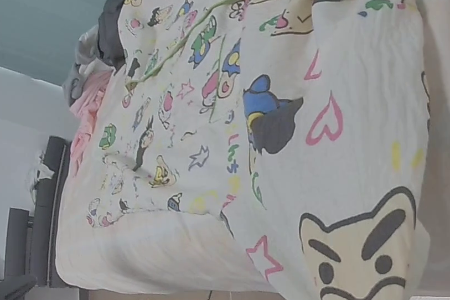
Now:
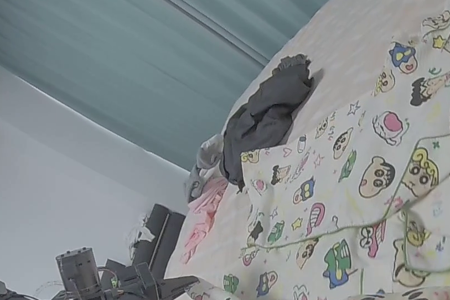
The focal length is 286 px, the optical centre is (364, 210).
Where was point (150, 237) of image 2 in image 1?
[49, 174]
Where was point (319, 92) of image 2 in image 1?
out of view
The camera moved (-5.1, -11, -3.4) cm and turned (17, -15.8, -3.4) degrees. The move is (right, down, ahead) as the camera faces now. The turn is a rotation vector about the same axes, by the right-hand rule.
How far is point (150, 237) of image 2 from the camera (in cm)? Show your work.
In image 1: (49, 174)
Lens distortion: too large to triangulate
Depth by eye ≈ 217.0 cm
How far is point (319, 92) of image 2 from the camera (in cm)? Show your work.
In image 1: out of view, so can't triangulate
Depth by eye ≈ 62.4 cm
